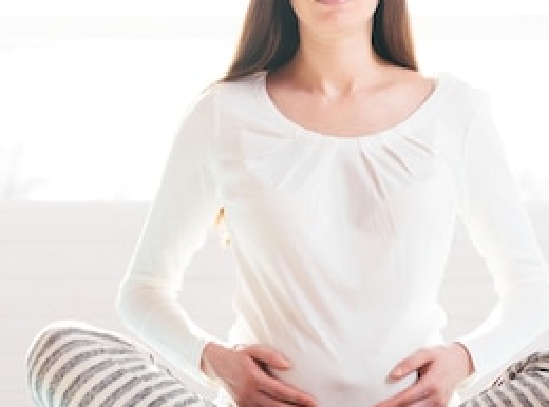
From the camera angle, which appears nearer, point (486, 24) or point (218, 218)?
point (218, 218)

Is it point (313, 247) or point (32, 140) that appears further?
point (32, 140)

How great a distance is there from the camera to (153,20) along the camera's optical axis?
351 centimetres

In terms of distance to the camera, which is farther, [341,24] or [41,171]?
[41,171]

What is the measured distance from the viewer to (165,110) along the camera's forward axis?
3.55m

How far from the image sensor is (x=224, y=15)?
11.5 feet

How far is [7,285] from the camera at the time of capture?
9.85 ft

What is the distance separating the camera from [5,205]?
9.88 feet

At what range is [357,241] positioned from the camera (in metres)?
1.74

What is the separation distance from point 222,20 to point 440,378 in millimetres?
1993

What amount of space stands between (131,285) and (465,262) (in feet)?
4.18

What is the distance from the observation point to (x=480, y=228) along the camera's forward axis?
185 cm

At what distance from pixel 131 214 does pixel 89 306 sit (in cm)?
22

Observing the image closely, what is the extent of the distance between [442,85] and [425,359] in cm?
42

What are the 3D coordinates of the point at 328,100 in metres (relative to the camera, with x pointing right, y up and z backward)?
(0.07, 0.14, -1.88)

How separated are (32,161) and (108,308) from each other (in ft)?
2.35

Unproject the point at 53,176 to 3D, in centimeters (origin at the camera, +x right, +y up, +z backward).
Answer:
(-57, 7, -356)

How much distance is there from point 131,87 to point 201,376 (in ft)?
6.11

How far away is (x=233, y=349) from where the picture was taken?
1723 mm

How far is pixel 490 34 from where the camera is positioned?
347 cm

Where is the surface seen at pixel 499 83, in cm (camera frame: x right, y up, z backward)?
(59, 31, -352)
